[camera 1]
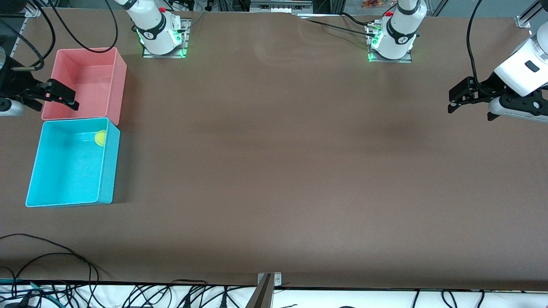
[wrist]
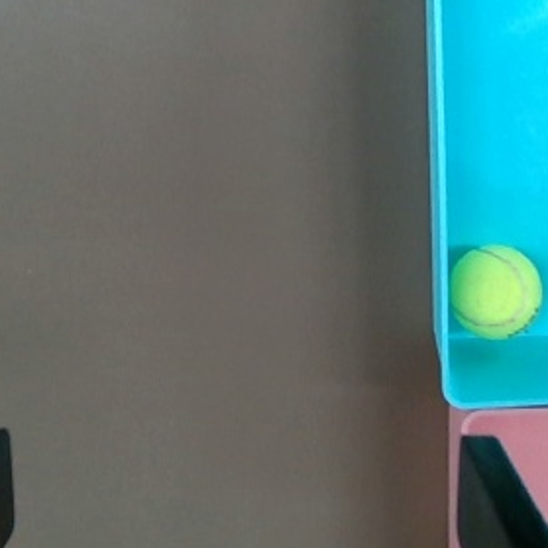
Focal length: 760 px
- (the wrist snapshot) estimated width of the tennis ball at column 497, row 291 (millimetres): 61
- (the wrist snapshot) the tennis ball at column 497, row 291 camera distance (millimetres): 516
